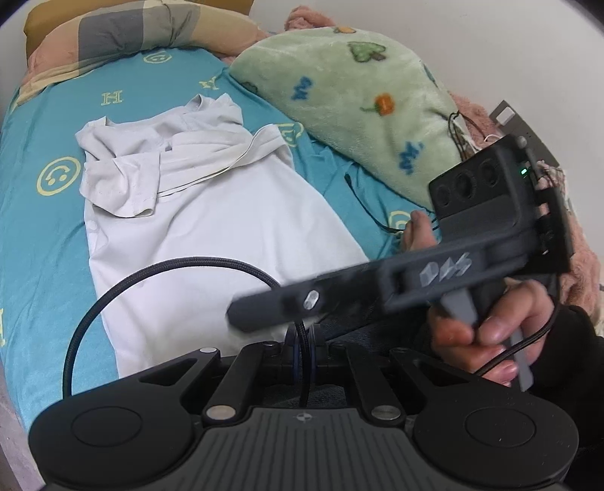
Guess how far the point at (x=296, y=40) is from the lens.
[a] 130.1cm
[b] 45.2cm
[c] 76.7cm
b
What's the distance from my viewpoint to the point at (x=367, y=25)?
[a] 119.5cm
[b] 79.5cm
b
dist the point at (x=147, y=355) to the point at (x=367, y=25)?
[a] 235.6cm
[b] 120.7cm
b
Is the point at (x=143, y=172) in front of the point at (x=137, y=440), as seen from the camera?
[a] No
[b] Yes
a
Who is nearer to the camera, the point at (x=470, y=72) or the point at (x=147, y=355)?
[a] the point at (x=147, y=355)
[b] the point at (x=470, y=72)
a
